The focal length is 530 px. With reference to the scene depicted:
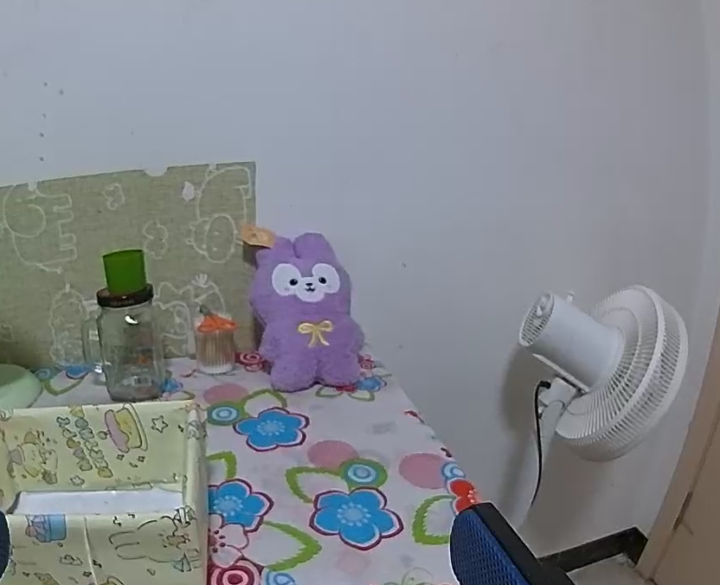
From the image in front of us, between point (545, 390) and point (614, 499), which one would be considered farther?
point (614, 499)

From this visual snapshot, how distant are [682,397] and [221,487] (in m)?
1.180

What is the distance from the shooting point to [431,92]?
775 millimetres

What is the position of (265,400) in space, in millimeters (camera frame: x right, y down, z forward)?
(-114, 131, 632)

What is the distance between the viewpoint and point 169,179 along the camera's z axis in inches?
27.36

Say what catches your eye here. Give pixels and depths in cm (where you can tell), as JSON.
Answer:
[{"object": "purple plush rabbit", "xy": [309, 312], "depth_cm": 67.4}, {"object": "white floor fan", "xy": [610, 373], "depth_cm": 75.5}, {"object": "pale yellow fabric box", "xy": [95, 516]}]

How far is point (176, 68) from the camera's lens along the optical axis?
658 millimetres

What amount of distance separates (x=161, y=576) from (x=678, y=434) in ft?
4.423

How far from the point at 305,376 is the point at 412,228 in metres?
0.300

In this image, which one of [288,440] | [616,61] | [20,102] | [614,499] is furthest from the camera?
[614,499]

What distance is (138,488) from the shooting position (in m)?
0.419

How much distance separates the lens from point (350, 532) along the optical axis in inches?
16.29

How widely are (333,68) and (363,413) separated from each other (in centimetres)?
47.5

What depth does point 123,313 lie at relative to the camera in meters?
0.587

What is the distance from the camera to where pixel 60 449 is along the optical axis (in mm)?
393

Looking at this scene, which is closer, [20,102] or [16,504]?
[16,504]

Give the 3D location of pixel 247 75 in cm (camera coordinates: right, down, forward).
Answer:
(-14.1, -30.5, 69.1)

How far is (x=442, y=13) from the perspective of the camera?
0.748 meters
